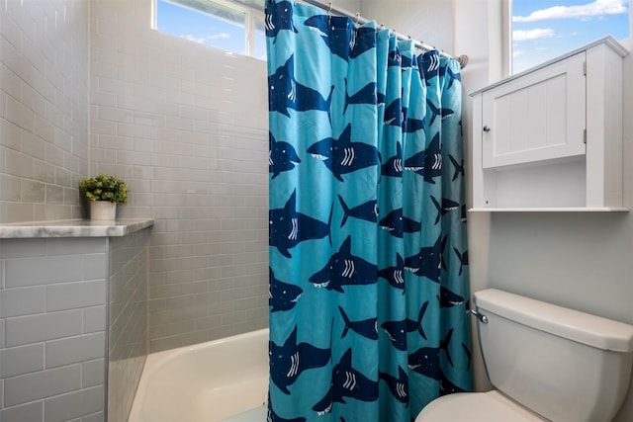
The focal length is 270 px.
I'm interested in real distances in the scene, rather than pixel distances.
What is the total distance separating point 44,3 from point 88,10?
0.57 metres

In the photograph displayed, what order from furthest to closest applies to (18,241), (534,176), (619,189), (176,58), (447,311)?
(176,58)
(447,311)
(534,176)
(619,189)
(18,241)

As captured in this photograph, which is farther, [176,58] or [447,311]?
[176,58]

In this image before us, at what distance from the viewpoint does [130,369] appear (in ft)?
3.46

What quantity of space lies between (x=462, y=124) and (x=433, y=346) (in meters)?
1.08

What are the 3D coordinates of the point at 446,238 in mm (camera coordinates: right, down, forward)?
(635, 135, 1300)

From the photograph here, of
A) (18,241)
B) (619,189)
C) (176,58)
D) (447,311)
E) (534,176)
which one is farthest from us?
(176,58)

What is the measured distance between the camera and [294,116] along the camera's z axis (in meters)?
0.90

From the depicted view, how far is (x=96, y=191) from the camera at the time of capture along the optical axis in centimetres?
121

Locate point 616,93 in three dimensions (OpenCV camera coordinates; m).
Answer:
(0.98, -0.38, 0.87)

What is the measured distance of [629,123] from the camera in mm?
872

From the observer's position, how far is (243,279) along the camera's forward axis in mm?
1805

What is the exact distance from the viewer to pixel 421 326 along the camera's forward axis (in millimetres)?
1186

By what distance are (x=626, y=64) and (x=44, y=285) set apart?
6.11 feet

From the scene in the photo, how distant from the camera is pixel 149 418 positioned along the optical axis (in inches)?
44.1

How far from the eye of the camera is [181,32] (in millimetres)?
1645

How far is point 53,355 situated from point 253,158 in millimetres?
1375

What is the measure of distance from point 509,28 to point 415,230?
42.9 inches

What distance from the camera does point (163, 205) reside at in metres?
1.57

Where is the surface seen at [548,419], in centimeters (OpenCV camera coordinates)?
(78, 71, 90)

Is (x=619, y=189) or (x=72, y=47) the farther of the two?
(x=72, y=47)

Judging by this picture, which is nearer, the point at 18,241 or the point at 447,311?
the point at 18,241

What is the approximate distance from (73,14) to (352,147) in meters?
1.42
